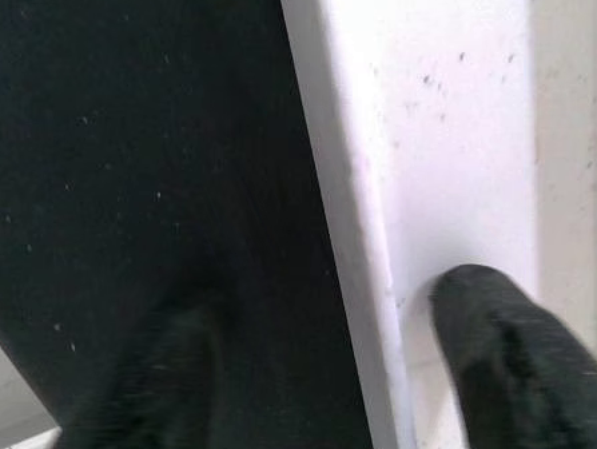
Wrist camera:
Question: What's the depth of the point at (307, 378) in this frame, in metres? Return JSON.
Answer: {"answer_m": 0.117}

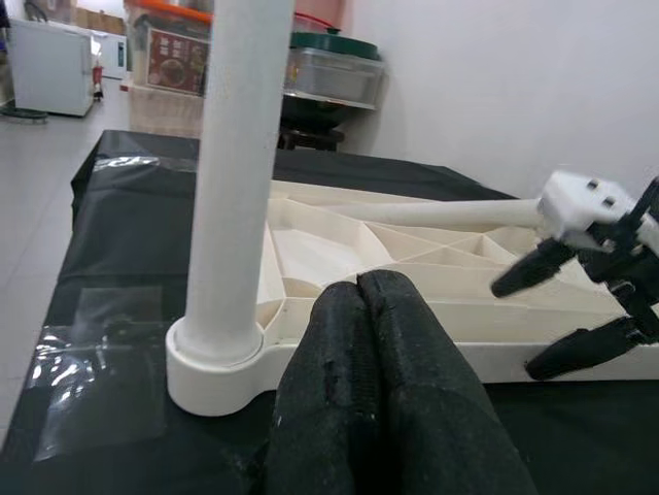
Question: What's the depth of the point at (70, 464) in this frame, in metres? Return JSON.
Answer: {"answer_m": 0.207}

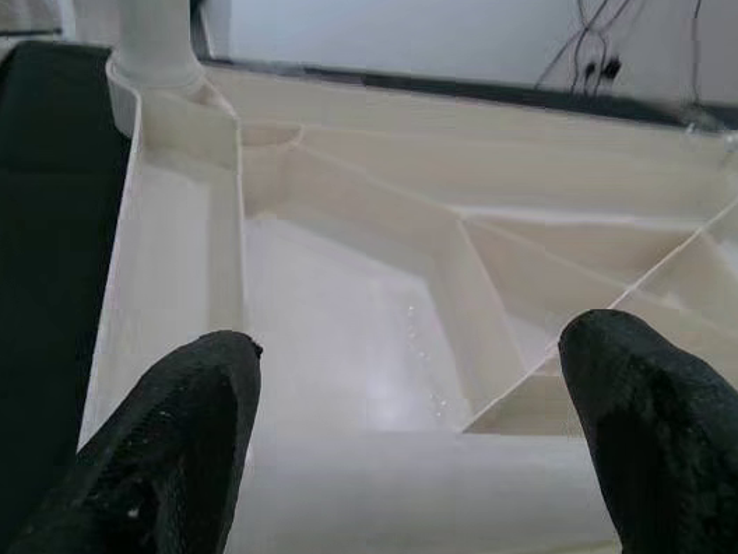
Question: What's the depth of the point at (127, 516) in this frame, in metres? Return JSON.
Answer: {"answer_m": 0.058}

